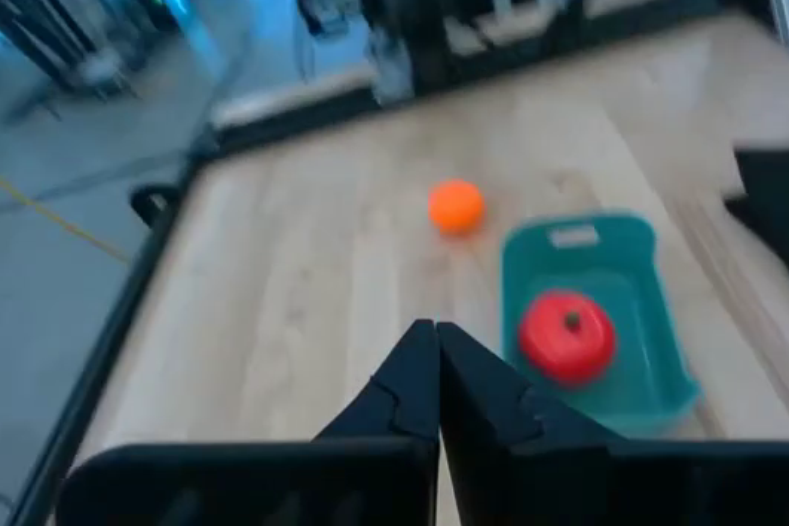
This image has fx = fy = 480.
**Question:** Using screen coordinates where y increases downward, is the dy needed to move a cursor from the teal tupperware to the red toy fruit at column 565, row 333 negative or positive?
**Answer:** Positive

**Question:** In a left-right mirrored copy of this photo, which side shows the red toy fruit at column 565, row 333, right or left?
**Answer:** Left

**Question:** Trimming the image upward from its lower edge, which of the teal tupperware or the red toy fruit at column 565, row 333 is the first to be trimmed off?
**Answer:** The red toy fruit

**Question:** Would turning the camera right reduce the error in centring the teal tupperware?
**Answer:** Yes

